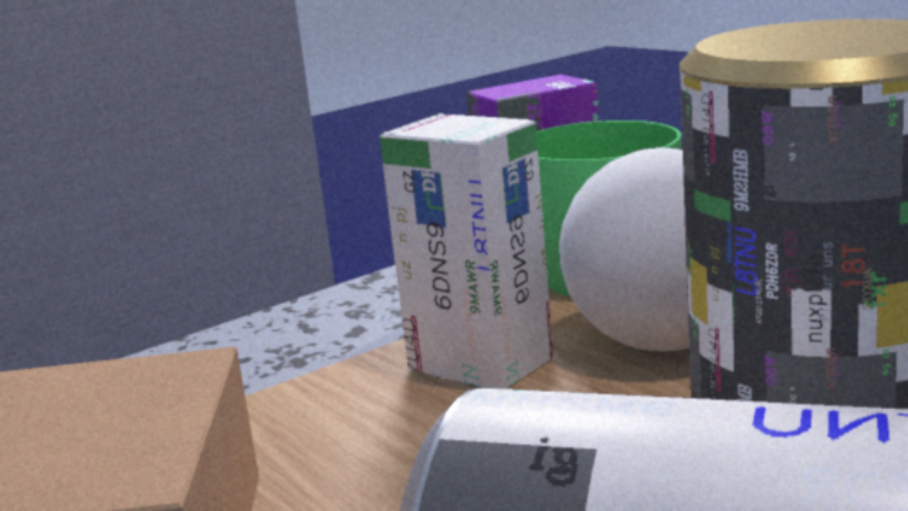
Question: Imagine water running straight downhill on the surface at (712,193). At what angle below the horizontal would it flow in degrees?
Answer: 90 degrees

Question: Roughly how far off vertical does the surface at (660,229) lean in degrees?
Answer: 27 degrees

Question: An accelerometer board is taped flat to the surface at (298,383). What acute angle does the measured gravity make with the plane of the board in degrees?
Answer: 89 degrees

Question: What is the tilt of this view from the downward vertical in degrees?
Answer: 71 degrees

